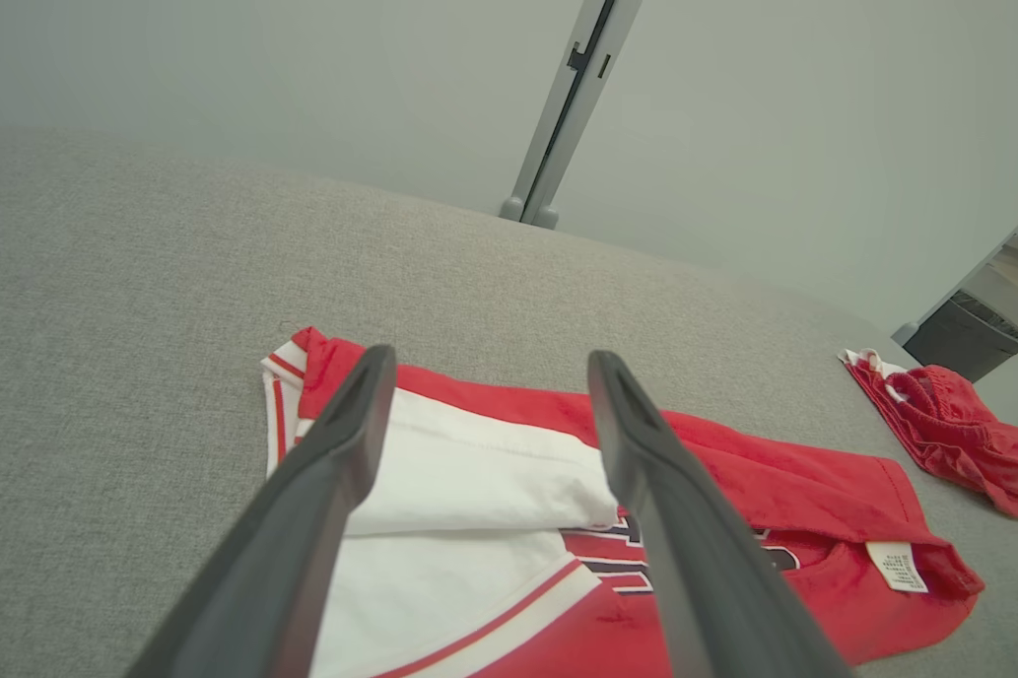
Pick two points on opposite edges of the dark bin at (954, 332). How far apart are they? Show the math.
Actual span ~ 17.0 cm
Edge pixels: (932, 314), (995, 366)
Span in the image = sqrt((995 - 932)**2 + (366 - 314)**2) = 82 px
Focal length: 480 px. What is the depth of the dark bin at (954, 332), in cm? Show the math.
Distance from the camera = focal length * actual span / span in the image = 480 * 17.0 / 82 = 99.5 cm
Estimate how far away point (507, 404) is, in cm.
28.3
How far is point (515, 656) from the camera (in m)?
0.198
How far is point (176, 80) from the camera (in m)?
0.701
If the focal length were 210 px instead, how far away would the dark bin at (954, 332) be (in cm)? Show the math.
Distance from the camera = focal length * actual span / span in the image = 210 * 17.0 / 82 = 43.5 cm
